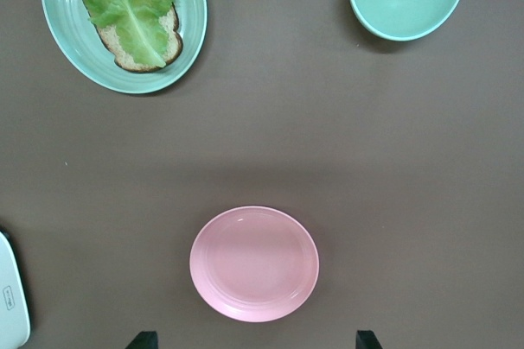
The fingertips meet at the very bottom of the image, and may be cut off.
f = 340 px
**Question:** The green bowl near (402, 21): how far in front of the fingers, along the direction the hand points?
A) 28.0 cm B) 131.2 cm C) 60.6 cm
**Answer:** A

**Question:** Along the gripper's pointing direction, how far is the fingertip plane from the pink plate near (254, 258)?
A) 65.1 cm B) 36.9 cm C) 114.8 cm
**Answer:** B

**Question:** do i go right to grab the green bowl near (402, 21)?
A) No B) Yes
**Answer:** B

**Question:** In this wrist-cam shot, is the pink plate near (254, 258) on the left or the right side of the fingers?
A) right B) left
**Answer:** B

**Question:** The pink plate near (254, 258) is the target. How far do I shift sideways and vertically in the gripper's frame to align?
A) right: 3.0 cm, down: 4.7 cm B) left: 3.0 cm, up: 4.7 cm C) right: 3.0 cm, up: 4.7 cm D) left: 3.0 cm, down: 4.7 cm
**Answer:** D

